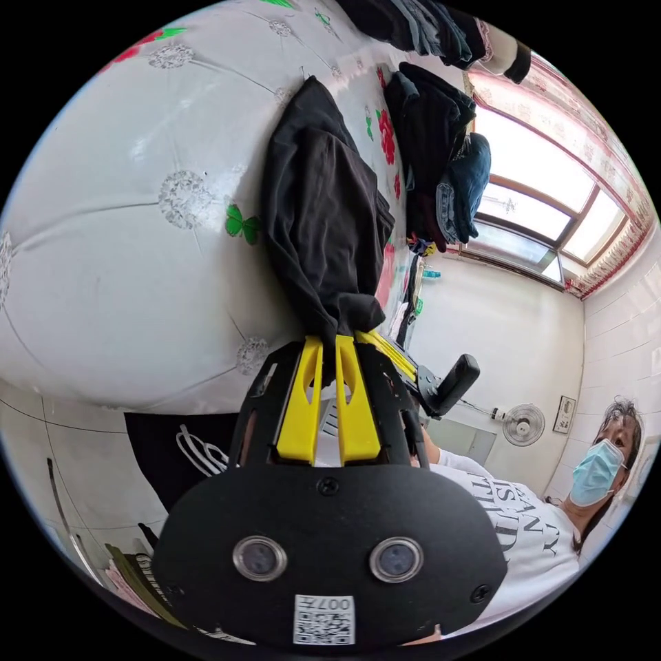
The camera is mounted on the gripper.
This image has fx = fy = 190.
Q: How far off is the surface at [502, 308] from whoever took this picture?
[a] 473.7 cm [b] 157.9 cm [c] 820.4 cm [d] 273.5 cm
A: [b]
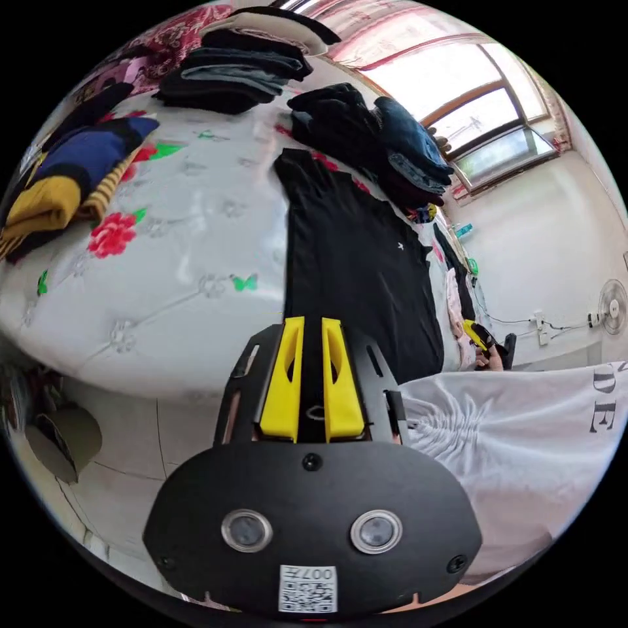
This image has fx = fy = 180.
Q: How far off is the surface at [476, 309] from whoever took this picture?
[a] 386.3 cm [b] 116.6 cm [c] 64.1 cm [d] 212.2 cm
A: [b]
